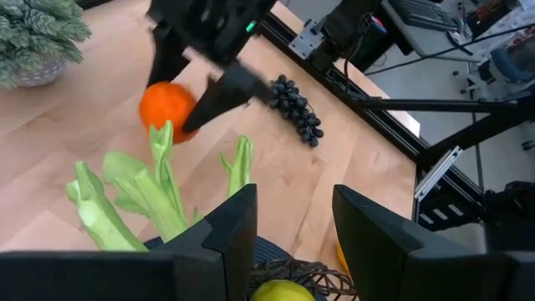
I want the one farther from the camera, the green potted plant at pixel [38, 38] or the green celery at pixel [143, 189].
The green potted plant.

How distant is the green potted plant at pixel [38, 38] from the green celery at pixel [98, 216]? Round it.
23 cm.

